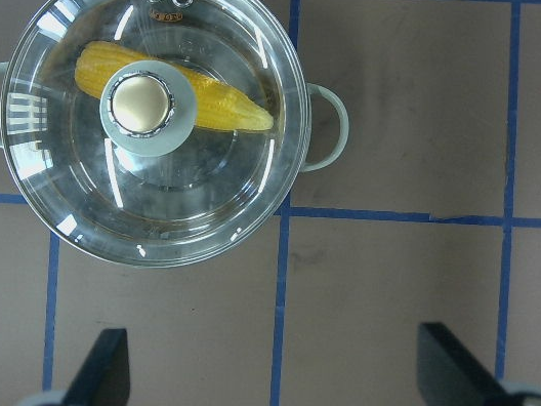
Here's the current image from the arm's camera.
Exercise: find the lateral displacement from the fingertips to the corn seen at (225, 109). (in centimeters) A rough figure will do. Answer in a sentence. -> The lateral move that lines the hand up with the corn seen at (225, 109) is 2 centimeters to the left.
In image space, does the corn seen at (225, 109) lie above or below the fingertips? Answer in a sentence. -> The corn seen at (225, 109) appears above the fingertips in the shot.
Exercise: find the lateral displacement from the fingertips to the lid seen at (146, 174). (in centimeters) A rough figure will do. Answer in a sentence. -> The lateral move that lines the hand up with the lid seen at (146, 174) is 10 centimeters to the left.
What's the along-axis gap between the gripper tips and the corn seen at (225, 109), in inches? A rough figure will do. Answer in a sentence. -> Only counting the approach direction, the corn seen at (225, 109) is forward of the fingertip plane by 10 inches.
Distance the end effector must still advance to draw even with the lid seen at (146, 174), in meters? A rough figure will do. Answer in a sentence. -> Along the gripper's pointing direction, the lid seen at (146, 174) lies ahead of the fingertips by 0.30 meters.
